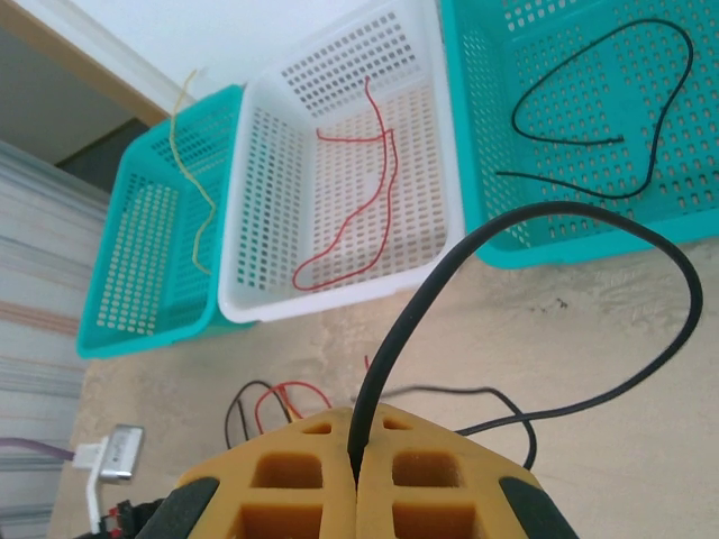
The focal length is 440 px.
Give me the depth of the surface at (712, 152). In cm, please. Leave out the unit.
35.6
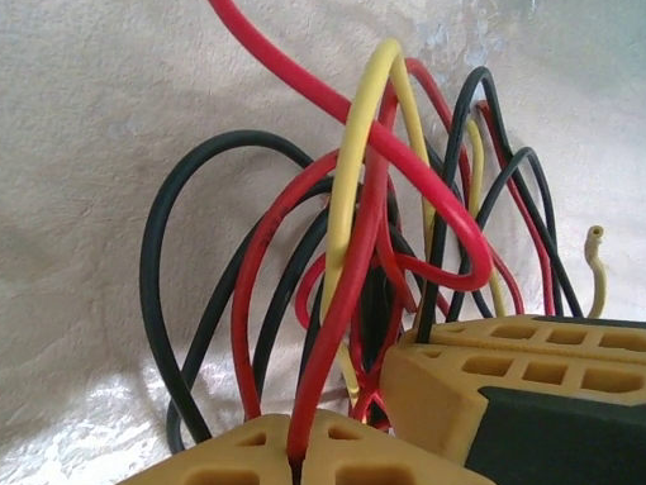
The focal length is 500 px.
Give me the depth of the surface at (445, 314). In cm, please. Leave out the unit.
17.0
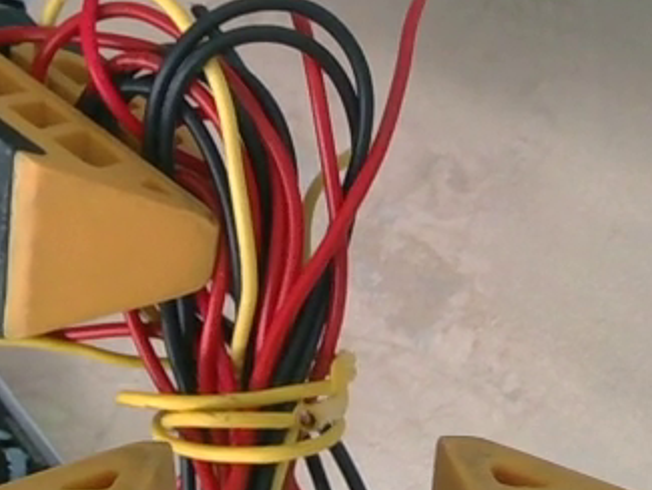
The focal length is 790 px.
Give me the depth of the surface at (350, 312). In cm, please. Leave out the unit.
38.8
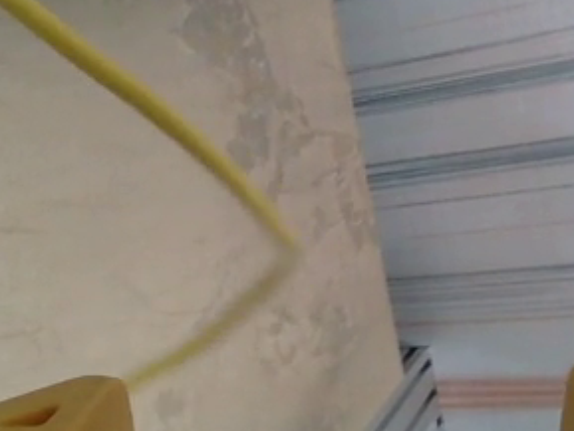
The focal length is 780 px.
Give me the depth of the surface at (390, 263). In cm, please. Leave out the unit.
78.0
